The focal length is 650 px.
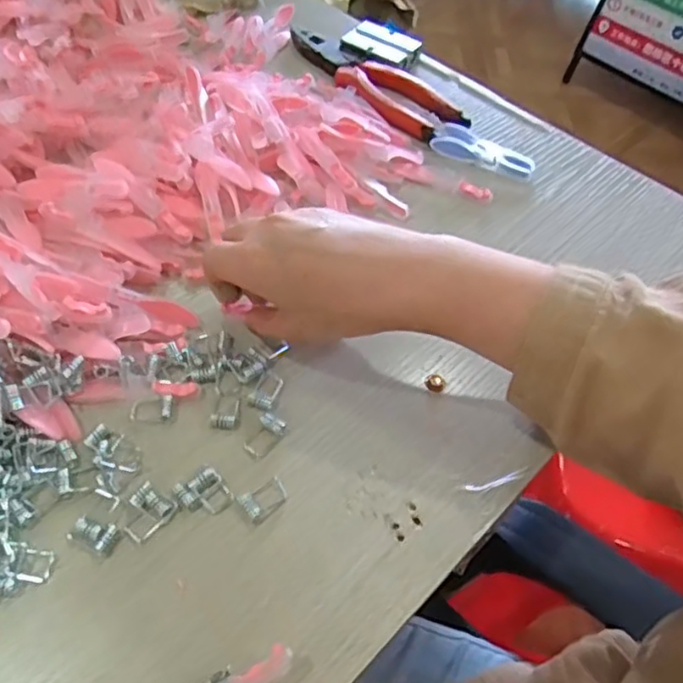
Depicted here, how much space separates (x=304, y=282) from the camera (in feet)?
1.034

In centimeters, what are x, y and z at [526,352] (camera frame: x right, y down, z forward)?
(8.5, 0.5, 29.8)

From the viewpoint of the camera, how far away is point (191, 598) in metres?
0.295

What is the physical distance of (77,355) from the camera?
0.353 meters

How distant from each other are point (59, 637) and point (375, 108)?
1.383ft

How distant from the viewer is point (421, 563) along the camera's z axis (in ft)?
1.020

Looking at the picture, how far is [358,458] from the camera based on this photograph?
13.40 inches

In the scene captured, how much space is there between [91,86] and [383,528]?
380mm

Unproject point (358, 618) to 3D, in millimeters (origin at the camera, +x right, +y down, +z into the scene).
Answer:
(8, 126, 293)

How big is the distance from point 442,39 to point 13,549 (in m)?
1.988

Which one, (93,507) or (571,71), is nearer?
(93,507)

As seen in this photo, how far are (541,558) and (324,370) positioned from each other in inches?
7.90

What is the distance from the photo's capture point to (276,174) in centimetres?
46.0

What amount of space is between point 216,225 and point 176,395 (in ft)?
0.400

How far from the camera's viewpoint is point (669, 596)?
41.4cm

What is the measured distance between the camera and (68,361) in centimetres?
35.2

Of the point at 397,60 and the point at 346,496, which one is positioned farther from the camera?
the point at 397,60

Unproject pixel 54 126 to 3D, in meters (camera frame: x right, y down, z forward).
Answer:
(-0.202, -0.151, 0.455)

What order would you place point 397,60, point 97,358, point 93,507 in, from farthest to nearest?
point 397,60 > point 97,358 > point 93,507

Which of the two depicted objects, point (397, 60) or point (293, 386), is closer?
point (293, 386)

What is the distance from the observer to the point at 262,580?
0.990 feet

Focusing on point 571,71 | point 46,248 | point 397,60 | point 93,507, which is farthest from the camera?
point 571,71

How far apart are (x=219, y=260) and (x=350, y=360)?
0.097m
